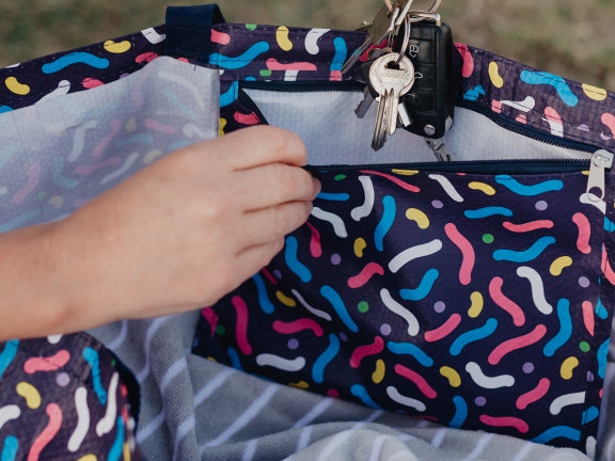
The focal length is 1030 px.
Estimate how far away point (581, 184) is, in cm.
59.7
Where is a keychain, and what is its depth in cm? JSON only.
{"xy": [409, 69], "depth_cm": 60.8}
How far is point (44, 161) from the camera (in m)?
0.65
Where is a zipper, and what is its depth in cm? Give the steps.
Location: (475, 167)
Edge pixels: (239, 94), (603, 173)
Apparent span = sqrt((603 - 239)**2 + (173 - 94)**2) = 372 px
True span ~ 21.7 cm
Depth = focal length * true span / apparent span = 1030 * 21.7 / 372 = 60.1 cm
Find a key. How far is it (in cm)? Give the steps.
Location: (431, 78)
Edge pixels: (430, 138), (434, 14)
Apparent span = sqrt((434 - 430)**2 + (138 - 14)**2) = 124 px
True span ~ 7.4 cm
Depth = focal length * true span / apparent span = 1030 * 7.4 / 124 = 61.5 cm
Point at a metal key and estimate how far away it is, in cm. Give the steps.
Location: (390, 94)
Edge pixels: (380, 147), (394, 52)
Apparent span = sqrt((394 - 380)**2 + (147 - 52)**2) = 96 px
True span ~ 5.7 cm
Depth = focal length * true span / apparent span = 1030 * 5.7 / 96 = 61.2 cm
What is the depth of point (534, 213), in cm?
60.7
